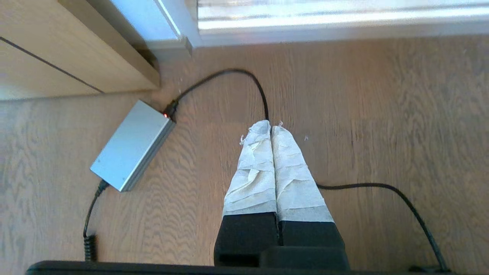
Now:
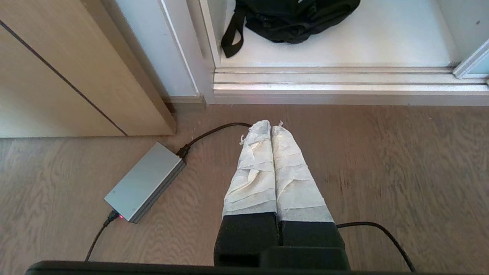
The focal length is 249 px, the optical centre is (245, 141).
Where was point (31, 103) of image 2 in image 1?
out of view
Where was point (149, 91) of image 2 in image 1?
[114, 42]
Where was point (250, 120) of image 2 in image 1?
[245, 65]
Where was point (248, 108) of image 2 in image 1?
[243, 50]
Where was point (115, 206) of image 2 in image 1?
[103, 177]
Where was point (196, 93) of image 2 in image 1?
[177, 35]
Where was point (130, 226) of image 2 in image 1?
[125, 194]
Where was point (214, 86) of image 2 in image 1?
[199, 24]
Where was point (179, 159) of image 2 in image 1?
[167, 120]
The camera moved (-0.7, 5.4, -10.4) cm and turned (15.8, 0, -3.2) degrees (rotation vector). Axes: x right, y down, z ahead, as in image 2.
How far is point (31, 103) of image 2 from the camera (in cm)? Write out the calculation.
In image 1: out of view, so can't triangulate
Depth ~ 62.4 cm
